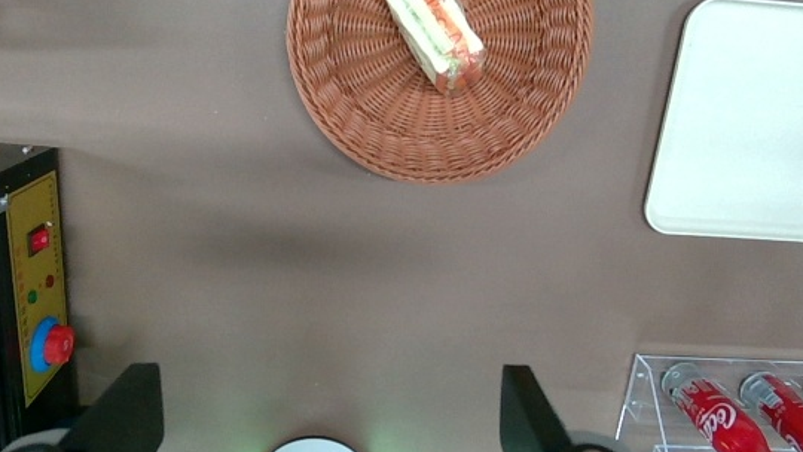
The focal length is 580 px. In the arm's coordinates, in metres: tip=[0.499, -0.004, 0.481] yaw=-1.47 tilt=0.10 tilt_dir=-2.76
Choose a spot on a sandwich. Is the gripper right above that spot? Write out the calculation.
Sandwich: pixel (427, 15)
Going straight down, the gripper lands at: (351, 127)
Offset right in the picture ≈ 0.069 m
Offset up in the picture ≈ 0.108 m
Picture right, in the arm's axes = (cos(yaw), sin(yaw)) = (cos(-1.47), sin(-1.47)) = (0.101, -0.995)
Picture up, in the arm's axes = (-sin(yaw), cos(yaw)) = (0.995, 0.101)
Move = offset right × picture right + offset up × picture up = 0.069 × (0.101, -0.995) + 0.108 × (0.995, 0.101) = (0.114, -0.058) m
New position = tip + move = (0.499, -0.004) + (0.114, -0.058) = (0.613, -0.062) m
Length of the move = √(0.114² + (-0.058)²) = 0.128 m
Lined up (within 0.02 m)? 0.128 ≥ 0.02, so no
